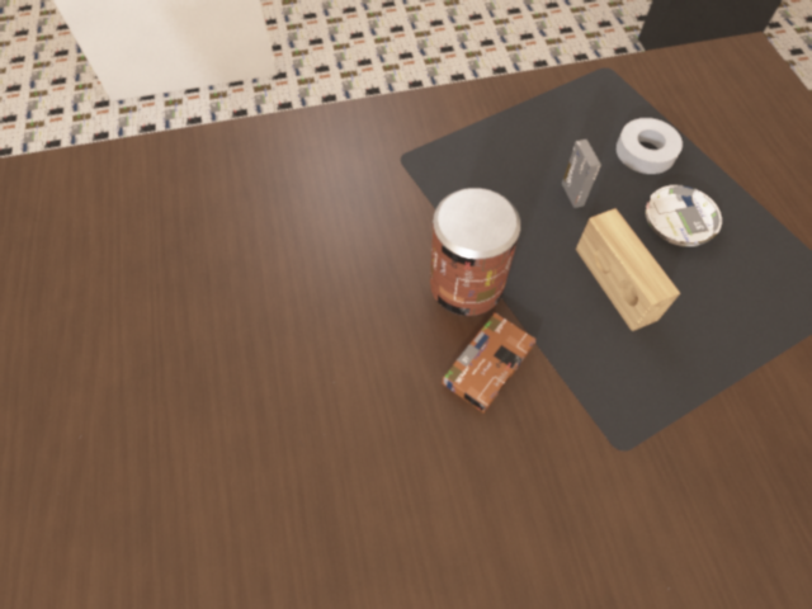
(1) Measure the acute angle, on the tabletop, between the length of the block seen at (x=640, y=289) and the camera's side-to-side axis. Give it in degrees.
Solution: 67°
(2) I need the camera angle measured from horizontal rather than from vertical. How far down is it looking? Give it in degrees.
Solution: 61°
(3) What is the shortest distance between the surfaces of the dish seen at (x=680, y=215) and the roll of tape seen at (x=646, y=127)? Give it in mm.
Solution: 30 mm
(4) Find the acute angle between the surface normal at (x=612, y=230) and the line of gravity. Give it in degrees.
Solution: 0°
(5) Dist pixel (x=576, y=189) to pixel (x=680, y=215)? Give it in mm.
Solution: 118 mm
